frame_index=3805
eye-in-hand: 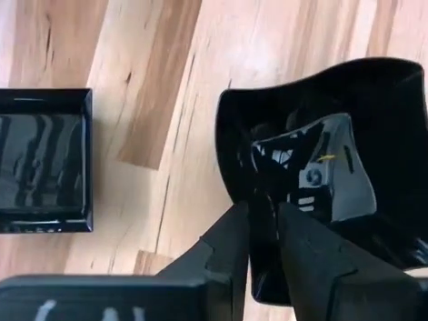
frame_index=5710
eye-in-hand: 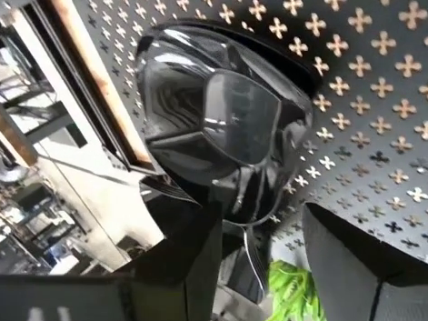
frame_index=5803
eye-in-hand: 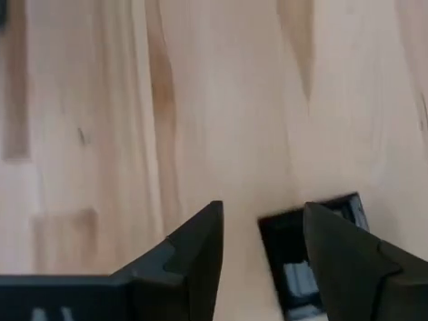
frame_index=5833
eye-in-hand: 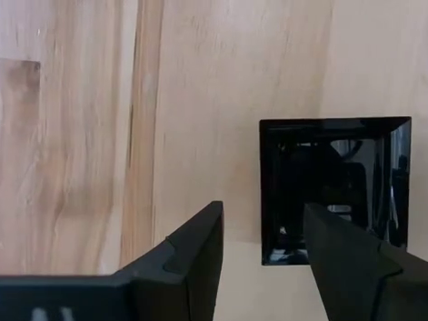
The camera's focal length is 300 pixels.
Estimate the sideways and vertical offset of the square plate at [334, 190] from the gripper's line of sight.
Move the gripper 3.1cm to the right and 0.2cm up.
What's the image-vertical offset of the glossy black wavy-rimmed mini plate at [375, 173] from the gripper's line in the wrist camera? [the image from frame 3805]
The glossy black wavy-rimmed mini plate at [375, 173] is 0.8cm up.
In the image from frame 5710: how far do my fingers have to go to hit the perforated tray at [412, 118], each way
Move 5.5cm to the right, 3.4cm up and 1.6cm forward.
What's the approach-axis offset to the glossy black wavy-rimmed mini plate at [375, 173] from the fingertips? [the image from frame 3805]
2.5cm more.
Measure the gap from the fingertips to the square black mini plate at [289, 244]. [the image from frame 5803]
My estimate: 8.7cm.
